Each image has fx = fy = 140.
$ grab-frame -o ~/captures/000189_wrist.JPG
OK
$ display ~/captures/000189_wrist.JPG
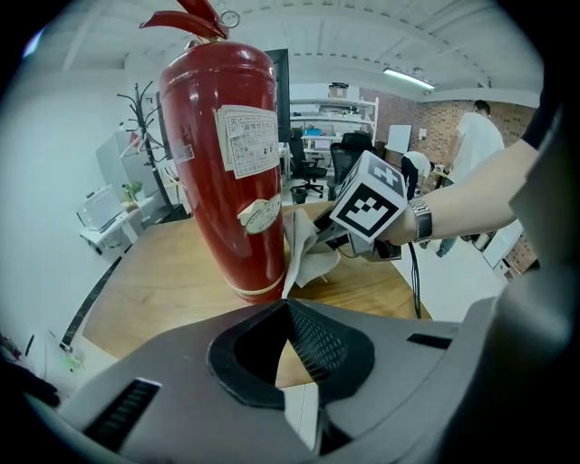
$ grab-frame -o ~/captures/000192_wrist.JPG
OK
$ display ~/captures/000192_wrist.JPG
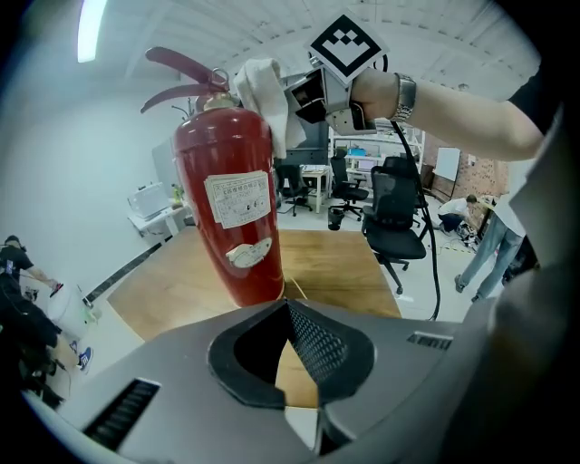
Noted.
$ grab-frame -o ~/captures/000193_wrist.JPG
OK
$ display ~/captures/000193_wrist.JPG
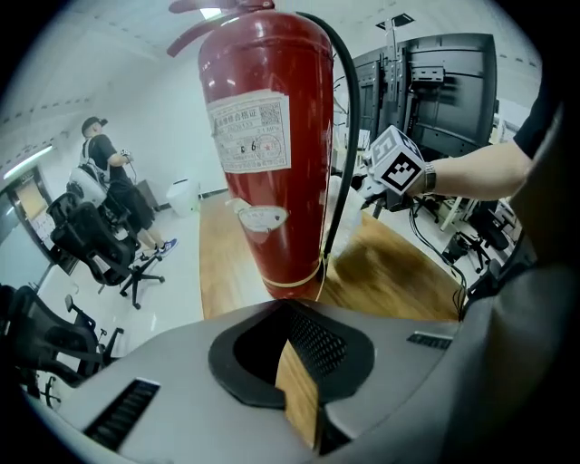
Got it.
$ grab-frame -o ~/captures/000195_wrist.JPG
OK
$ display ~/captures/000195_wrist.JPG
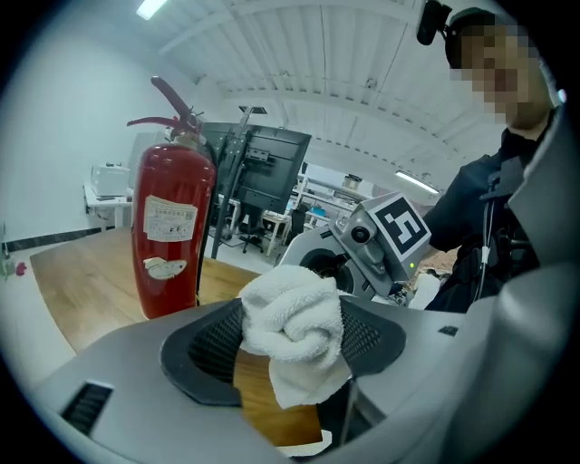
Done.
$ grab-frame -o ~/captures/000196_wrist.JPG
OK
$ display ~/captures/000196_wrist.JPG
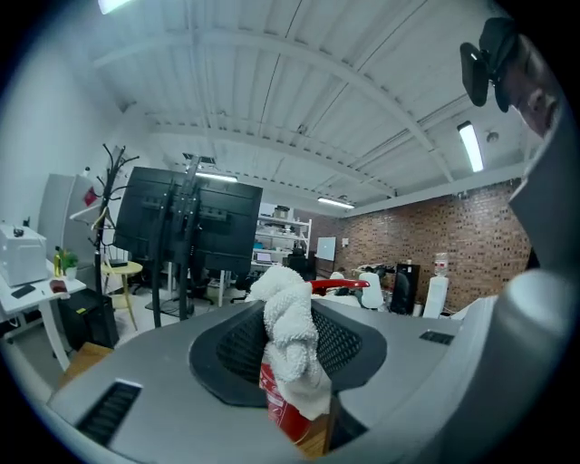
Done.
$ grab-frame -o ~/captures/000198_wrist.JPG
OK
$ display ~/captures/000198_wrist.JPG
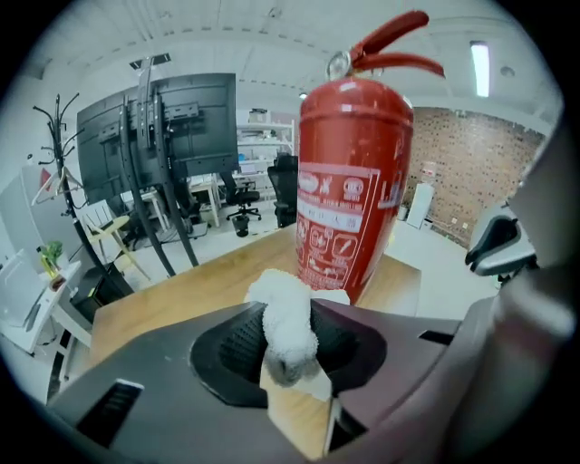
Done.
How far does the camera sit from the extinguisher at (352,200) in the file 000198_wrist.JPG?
The depth is 106 millimeters.

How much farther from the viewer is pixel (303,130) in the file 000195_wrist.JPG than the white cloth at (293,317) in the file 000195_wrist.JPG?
Something like 2731 millimeters.

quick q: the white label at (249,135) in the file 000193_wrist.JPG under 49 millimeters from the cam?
no

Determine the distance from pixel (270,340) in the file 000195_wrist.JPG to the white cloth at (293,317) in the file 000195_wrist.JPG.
Around 23 millimeters.

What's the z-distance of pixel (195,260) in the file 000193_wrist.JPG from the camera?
Looks like 1334 millimeters.

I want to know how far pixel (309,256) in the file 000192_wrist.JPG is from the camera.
Depth: 485 millimeters.

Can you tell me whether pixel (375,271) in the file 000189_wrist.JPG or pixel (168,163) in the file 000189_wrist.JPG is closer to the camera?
Closer: pixel (375,271) in the file 000189_wrist.JPG

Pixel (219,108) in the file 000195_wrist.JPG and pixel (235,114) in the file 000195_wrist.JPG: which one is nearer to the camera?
That's pixel (219,108) in the file 000195_wrist.JPG.

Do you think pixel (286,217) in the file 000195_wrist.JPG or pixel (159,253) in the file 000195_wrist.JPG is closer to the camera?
Looks like pixel (159,253) in the file 000195_wrist.JPG.

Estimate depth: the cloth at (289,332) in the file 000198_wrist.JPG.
71 millimeters from the camera.

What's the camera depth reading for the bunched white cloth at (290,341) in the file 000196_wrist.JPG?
Estimated at 70 millimeters.

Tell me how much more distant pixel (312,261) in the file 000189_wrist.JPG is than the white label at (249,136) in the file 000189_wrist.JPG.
145 millimeters more distance.

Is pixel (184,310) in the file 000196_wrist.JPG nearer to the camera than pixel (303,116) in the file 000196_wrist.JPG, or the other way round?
pixel (184,310) in the file 000196_wrist.JPG

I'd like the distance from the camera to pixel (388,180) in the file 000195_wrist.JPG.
Depth: 3051 millimeters.

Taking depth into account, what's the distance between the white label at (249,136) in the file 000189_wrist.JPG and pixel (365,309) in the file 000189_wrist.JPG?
I get 351 millimeters.

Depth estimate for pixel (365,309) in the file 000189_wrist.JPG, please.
Roughly 241 millimeters from the viewpoint.

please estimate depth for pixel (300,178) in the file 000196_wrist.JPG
Pixel (300,178) in the file 000196_wrist.JPG sits about 3321 millimeters away.

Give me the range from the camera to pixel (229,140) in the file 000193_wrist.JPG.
Around 91 millimeters.

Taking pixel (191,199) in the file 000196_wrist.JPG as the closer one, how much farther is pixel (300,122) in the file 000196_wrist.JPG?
833 millimeters.

